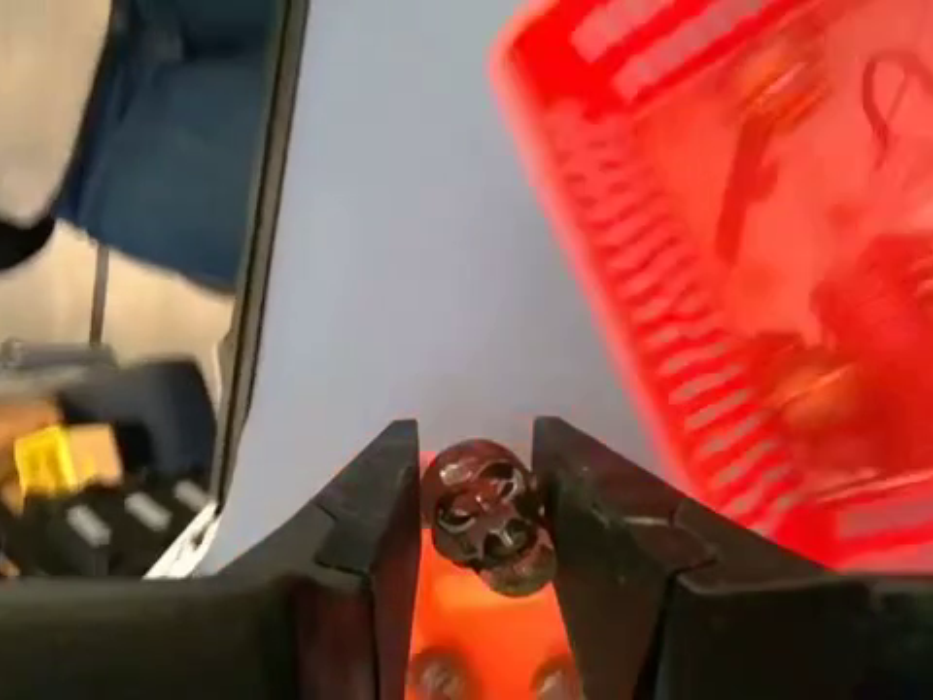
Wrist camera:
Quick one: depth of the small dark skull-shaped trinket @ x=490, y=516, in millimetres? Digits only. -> 91
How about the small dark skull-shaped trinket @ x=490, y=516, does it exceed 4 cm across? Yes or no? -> no
